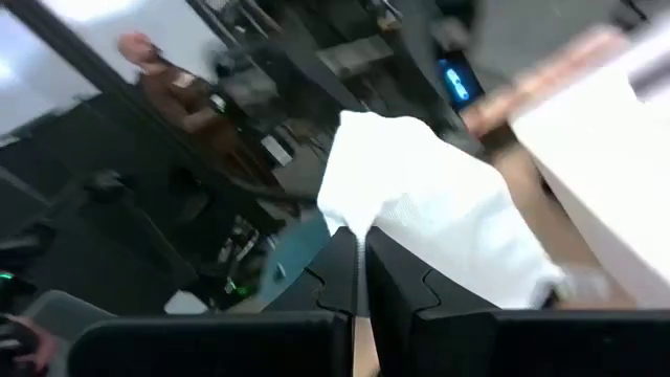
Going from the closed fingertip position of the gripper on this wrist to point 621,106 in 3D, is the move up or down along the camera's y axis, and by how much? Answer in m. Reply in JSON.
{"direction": "up", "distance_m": 0.095}

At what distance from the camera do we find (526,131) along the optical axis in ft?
1.059

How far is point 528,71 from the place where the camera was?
2.103m

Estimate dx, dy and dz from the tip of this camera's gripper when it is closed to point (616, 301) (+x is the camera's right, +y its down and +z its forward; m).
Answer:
(0.295, 0.103, 0.254)

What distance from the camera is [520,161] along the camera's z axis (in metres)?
0.587

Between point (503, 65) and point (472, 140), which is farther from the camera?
point (503, 65)

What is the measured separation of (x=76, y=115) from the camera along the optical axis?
2.395 meters

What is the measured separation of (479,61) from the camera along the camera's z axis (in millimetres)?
2608

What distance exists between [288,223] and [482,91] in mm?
2024

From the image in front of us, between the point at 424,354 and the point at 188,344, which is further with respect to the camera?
the point at 424,354

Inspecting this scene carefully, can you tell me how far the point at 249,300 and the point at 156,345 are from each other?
876 millimetres

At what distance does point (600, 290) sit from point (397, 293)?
433 mm

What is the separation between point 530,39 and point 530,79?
6.748 ft

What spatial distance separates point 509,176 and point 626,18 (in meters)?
2.064

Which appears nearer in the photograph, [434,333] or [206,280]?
[434,333]

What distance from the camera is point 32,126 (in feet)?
7.477

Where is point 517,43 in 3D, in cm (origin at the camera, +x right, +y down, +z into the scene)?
(132.5, -104.0, 242.8)

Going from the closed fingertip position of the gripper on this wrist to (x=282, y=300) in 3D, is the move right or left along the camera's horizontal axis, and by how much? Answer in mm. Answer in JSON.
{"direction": "left", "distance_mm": 20}

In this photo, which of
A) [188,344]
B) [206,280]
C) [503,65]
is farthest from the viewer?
[503,65]

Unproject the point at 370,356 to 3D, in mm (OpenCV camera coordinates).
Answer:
(55, 253, 509)

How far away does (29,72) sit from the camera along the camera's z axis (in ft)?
7.466

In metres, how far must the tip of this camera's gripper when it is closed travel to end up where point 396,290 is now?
0.039

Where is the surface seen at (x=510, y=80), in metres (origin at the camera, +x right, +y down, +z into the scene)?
(1.132, -0.691, 2.164)

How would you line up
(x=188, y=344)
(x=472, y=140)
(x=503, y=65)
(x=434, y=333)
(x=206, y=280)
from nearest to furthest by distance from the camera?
(x=188, y=344) → (x=434, y=333) → (x=472, y=140) → (x=206, y=280) → (x=503, y=65)

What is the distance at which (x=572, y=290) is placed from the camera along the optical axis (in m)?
0.397

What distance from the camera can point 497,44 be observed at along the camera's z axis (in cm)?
261.0

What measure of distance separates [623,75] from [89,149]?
9.467ft
